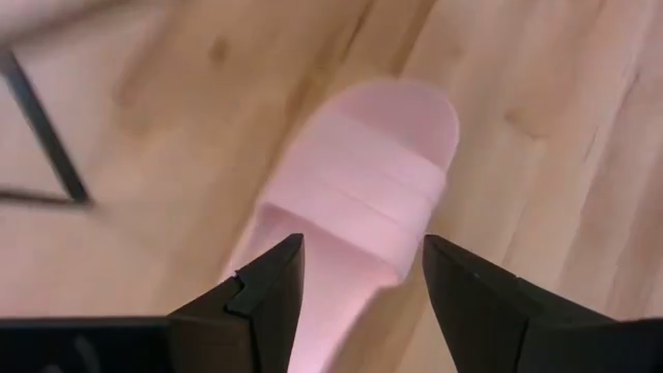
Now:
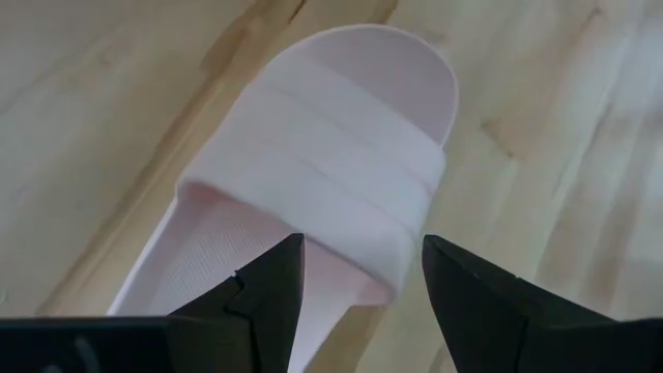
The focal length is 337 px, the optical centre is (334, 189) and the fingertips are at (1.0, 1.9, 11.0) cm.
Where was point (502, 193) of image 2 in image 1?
[531, 172]
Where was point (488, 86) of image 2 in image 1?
[506, 83]
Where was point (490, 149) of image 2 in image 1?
[514, 136]
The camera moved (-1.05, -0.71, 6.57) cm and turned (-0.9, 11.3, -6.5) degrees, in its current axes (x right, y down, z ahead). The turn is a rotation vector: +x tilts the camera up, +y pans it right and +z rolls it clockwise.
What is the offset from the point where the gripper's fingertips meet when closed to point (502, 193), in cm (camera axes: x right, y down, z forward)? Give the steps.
Match in image 1: (531, 172)
Lens distortion: small
Corrected for the turn = (531, 172) rotated by (0.9, -11.3, 6.5) degrees = (451, 185)
Shift in x = 451 - 502 = -51 px
Pixels from centre = 451 - 334 = 117 px
Depth = (focal length * move right - pixels from centre * move ahead) / shift = (337 * (-1.05) - 117 * 6.57) / (-51) = (-353.85 - 768.69) / (-51) = -1122.54 / (-51) = 22.0 cm
Right of the camera = (x - centre x) * depth / focal length = (502 - 334) * 22.0 / 337 = 11.0 cm
Down from the camera = (y - centre y) * depth / focal length = (193 - 189) * 22.0 / 337 = 0.3 cm
From the fingertips = (right, down, depth) - fingertips = (11.0, 0.3, 22.0) - (1.0, 1.9, 11.0) = (10.0, -1.6, 11.0) cm
Between the fingers? no
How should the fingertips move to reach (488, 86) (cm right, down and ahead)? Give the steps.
Match in image 1: (506, 83)
Lens distortion: small
Corrected for the turn = (506, 83) rotated by (0.9, -11.3, 6.5) degrees = (440, 101)
Shift in x = 440 - 488 = -48 px
Pixels from centre = 440 - 334 = 106 px
Depth = (focal length * move right - pixels from centre * move ahead) / shift = (337 * (-1.05) - 106 * 6.57) / (-48) = (-353.85 - 696.42) / (-48) = -1050.27 / (-48) = 21.9 cm
Right of the camera = (x - centre x) * depth / focal length = (488 - 334) * 21.9 / 337 = 10.0 cm
Down from the camera = (y - centre y) * depth / focal length = (86 - 189) * 21.9 / 337 = -6.7 cm
From the fingertips = (right, down, depth) - fingertips = (10.0, -6.7, 21.9) - (1.0, 1.9, 11.0) = (9.0, -8.6, 10.9) cm
Between the fingers? no
